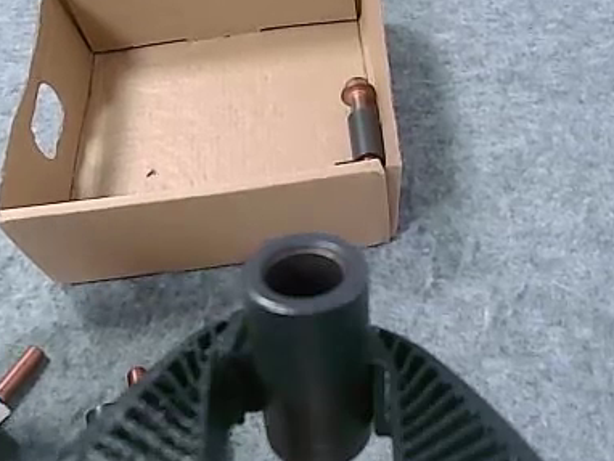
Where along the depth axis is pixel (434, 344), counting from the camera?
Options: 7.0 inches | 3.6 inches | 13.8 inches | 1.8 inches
13.8 inches
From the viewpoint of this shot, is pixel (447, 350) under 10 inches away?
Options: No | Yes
No
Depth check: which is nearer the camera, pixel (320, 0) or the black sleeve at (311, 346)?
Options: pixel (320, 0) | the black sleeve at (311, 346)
the black sleeve at (311, 346)
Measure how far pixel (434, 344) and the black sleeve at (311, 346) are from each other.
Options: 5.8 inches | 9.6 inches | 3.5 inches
9.6 inches
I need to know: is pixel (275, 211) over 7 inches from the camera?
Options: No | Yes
Yes
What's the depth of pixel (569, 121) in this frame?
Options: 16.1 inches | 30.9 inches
16.1 inches
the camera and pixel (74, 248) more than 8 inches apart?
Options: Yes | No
Yes
